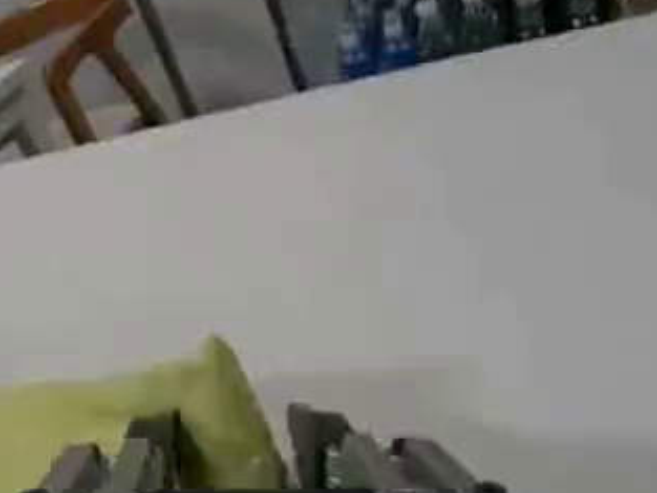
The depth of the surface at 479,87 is 17.2 in.
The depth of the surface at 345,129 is 17.7 in.
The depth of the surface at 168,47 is 78.0 in.
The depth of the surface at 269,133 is 19.0 in.
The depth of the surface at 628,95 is 14.8 in.
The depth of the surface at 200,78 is 80.0 in.
